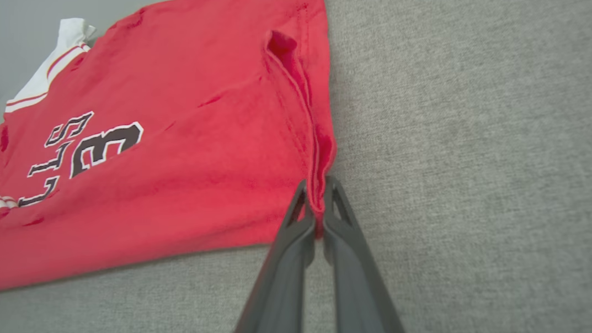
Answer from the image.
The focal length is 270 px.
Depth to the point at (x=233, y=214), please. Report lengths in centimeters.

13.4 cm

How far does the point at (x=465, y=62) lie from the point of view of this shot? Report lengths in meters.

0.120 m

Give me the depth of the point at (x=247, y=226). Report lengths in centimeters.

13.1 cm

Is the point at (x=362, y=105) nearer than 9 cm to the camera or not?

no

